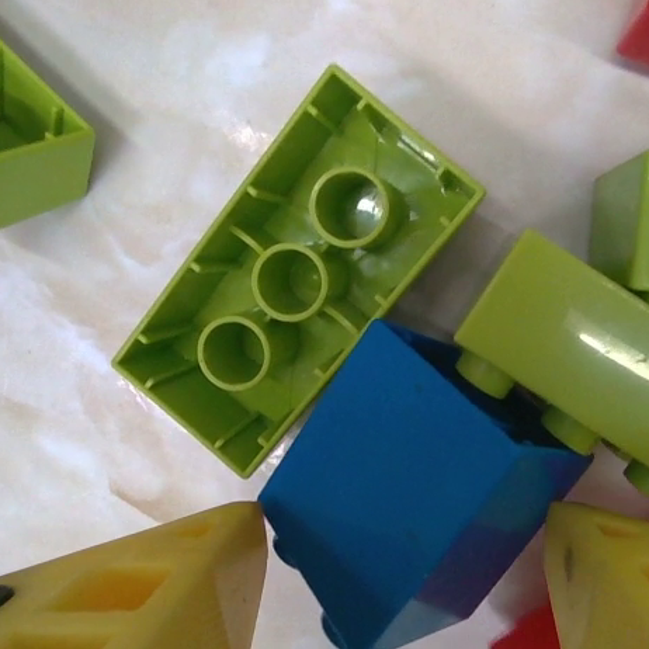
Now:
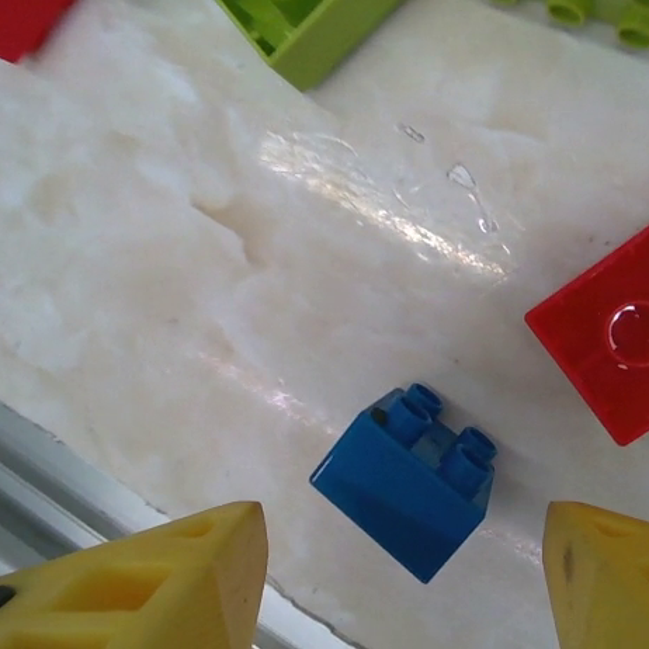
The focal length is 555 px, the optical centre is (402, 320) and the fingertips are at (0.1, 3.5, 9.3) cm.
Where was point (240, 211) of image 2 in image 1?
[169, 501]
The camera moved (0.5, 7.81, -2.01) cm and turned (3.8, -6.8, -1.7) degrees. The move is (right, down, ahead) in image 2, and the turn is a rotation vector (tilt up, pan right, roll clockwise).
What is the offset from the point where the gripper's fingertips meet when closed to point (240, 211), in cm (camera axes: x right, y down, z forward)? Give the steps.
In image 1: (169, 501)
Lens distortion: small
Without the rotation = (169, 501) rotated by (-3.8, 6.8, 1.7) degrees = (233, 528)
Disparity in y = 528 - 211 = 317 px
Pixels from centre = 528 - 320 = 208 px
Depth = (focal length * move down - pixels from centre * move ahead) / disparity = (555 * 7.81 - 208 * (-2.01)) / 317 = (4334.55 - (-418.08)) / 317 = 4752.63 / 317 = 15.0 cm
Right of the camera = (x - centre x) * depth / focal length = (240 - 402) * 15.0 / 555 = -4.4 cm
Down from the camera = (y - centre y) * depth / focal length = (211 - 320) * 15.0 / 555 = -2.9 cm
From the fingertips = (right, down, depth) - fingertips = (-4.4, -2.9, 15.0) - (0.1, 3.5, 9.3) = (-4.5, -6.4, 5.7) cm
Would closing now pinch that exact spot? no
